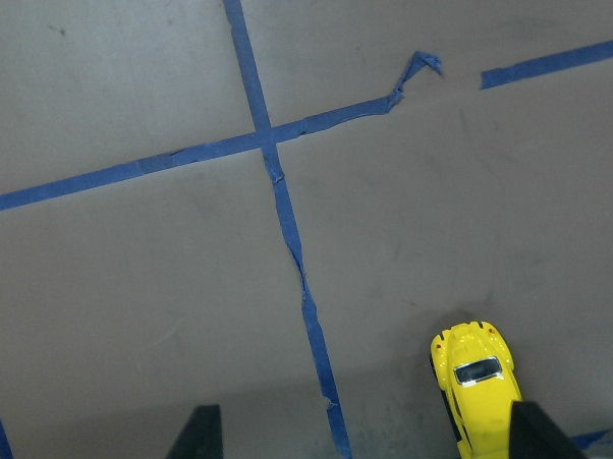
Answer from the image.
The yellow beetle car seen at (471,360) has a depth from the camera of 278 mm.
The lateral shift required before the jaws line up with the yellow beetle car is 72 mm right.
